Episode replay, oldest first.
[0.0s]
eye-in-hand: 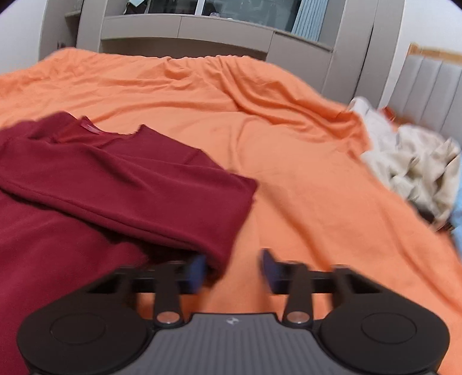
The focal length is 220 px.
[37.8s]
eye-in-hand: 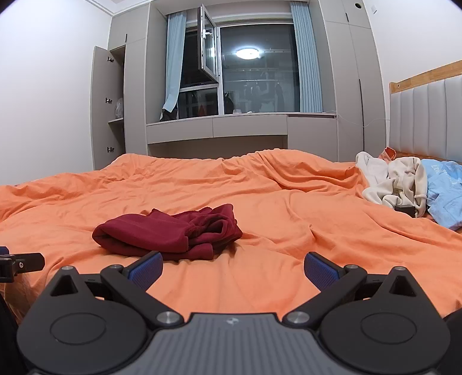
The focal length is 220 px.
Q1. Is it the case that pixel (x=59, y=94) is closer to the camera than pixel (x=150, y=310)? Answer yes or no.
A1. No.

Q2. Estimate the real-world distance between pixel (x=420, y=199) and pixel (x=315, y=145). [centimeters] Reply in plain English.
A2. roughly 143 centimetres

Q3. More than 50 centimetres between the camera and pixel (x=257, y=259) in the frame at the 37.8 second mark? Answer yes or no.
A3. No.

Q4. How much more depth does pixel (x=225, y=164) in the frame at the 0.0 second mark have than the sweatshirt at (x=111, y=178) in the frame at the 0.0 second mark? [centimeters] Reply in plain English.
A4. 11 centimetres more distance.

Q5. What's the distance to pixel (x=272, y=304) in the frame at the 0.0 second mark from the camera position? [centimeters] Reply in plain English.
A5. 14 centimetres or so.

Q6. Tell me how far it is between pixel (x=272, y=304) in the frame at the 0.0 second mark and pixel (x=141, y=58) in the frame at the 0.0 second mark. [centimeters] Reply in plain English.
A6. About 101 centimetres, straight-line.

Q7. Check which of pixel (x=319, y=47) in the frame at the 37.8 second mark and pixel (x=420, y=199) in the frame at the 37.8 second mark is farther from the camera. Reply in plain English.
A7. Pixel (x=319, y=47) in the frame at the 37.8 second mark lies farther out.

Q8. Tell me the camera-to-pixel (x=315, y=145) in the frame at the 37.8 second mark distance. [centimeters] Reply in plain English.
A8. Maybe 183 centimetres.

